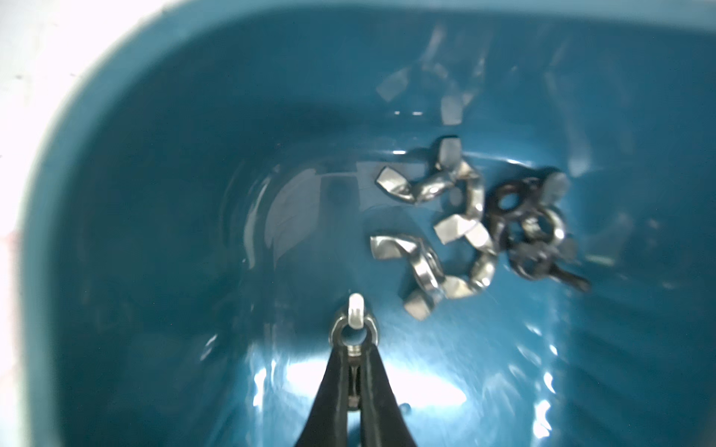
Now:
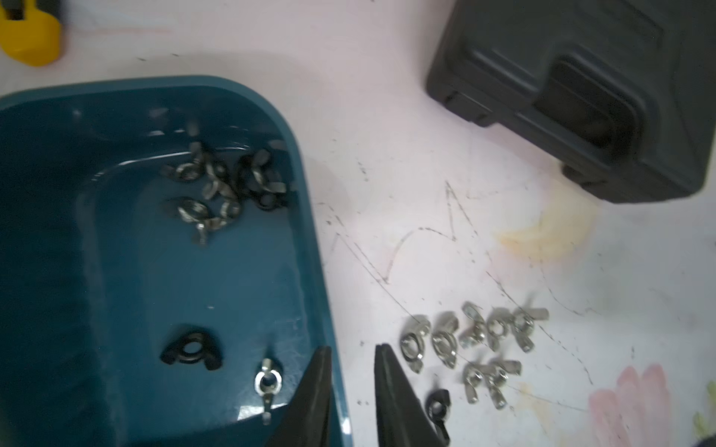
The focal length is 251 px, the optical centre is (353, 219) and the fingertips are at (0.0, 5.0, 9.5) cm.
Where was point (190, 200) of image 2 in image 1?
[417, 240]
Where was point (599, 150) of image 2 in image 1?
out of view
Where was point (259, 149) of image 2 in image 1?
[553, 173]
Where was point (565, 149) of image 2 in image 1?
out of view
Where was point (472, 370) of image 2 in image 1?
out of view
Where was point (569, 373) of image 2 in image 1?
out of view
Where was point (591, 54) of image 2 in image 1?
out of view
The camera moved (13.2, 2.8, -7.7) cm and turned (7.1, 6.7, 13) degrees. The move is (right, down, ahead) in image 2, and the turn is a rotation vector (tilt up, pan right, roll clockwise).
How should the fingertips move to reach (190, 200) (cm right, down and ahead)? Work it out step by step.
In image 1: (417, 240)
Lens distortion: small
Without the rotation = (417, 240) rotated by (-7.1, -6.7, -13) degrees = (394, 259)
Parallax in x = 394 - 190 = 204 px
Pixels from centre = 394 - 353 = 41 px
Depth = (focal length * move right - pixels from centre * move ahead) / parallax = (251 * 13.2 - 41 * (-7.7)) / 204 = (3313.2 - (-315.7)) / 204 = 3628.9 / 204 = 17.8 cm
Right of the camera: about -11.6 cm
Down from the camera: about -1.2 cm
Offset = (right, down, depth) - fingertips = (-11.6, -1.2, 17.8) - (0.0, 5.0, 9.5) = (-11.6, -6.2, 8.3) cm
Between the fingers? no
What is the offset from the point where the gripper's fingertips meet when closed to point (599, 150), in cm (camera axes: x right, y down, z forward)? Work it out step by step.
In image 1: out of view, so can't triangulate
Depth: about 21.1 cm
Right of the camera: about 20.7 cm
Down from the camera: about -5.4 cm
Offset = (right, down, depth) - fingertips = (20.7, -5.4, 21.1) - (0.0, 5.0, 9.5) = (20.7, -10.4, 11.6) cm
Between the fingers? no
